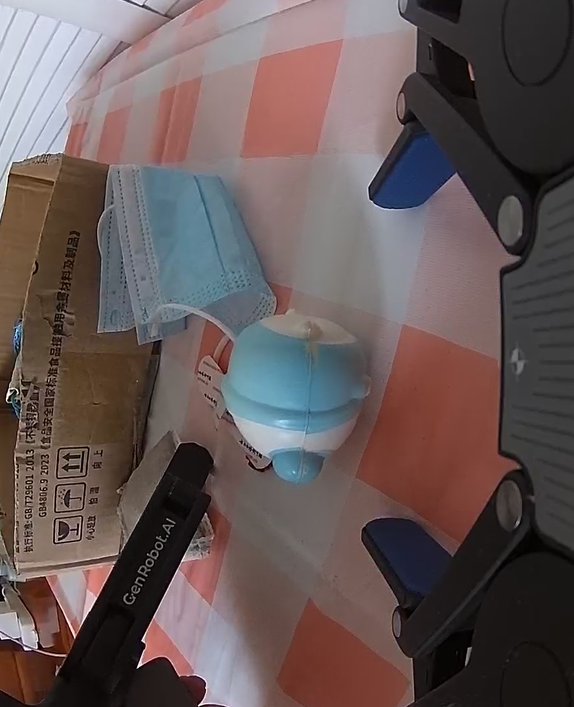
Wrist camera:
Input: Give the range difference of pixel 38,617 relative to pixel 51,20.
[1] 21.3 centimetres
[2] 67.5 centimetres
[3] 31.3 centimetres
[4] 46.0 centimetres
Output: 3
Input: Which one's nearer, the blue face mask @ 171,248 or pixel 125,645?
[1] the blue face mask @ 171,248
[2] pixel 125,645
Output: 2
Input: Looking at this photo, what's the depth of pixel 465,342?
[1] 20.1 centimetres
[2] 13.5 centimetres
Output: 2
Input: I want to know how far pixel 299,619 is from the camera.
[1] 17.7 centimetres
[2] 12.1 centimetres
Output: 1
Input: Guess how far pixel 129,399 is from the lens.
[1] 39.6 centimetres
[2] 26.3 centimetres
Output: 2
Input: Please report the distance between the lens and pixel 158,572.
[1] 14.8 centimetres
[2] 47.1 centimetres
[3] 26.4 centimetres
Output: 1
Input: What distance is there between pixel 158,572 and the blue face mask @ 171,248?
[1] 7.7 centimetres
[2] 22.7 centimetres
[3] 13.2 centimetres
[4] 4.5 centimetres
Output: 3
